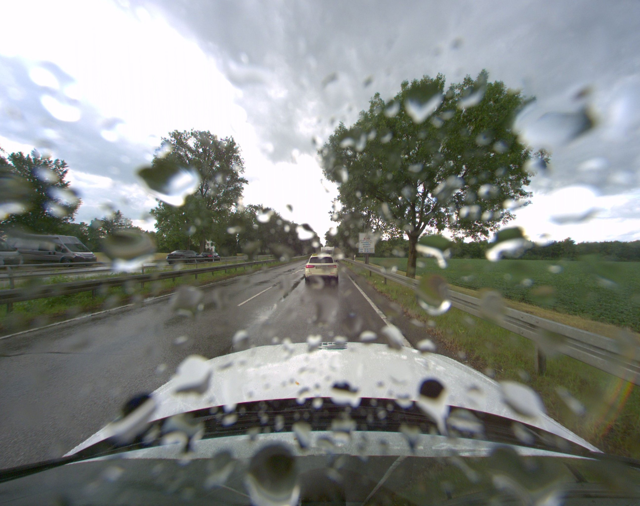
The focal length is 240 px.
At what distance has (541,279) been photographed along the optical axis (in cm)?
2461

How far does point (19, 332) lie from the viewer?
16.4 ft

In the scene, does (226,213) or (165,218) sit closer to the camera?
(165,218)

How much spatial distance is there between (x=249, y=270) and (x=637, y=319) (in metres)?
22.1

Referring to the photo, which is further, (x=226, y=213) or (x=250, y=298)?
(x=226, y=213)

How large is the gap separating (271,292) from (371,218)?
94.7ft

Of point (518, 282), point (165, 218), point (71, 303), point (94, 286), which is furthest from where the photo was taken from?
point (165, 218)

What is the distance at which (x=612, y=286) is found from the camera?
19446 millimetres

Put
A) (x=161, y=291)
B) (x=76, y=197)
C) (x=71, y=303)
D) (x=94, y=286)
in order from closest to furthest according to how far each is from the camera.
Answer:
1. (x=71, y=303)
2. (x=94, y=286)
3. (x=161, y=291)
4. (x=76, y=197)

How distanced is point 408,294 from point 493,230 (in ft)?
25.6

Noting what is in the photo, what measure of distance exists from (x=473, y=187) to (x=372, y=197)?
15.3 ft

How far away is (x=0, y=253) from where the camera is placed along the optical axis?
17068mm

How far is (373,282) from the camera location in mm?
11297

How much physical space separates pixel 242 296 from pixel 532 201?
13996mm

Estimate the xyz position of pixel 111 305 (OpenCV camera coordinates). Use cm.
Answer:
(-649, 162, 730)

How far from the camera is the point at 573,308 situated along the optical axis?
11.5 meters

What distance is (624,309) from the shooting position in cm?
1068

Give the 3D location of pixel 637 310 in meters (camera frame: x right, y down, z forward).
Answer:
(13.21, 2.44, 10.10)

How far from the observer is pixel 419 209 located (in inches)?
842

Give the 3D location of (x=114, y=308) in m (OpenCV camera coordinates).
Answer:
(-6.06, 1.63, 6.91)

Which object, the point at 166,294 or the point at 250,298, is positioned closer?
the point at 250,298

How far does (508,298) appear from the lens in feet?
47.7

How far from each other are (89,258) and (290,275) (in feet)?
62.3
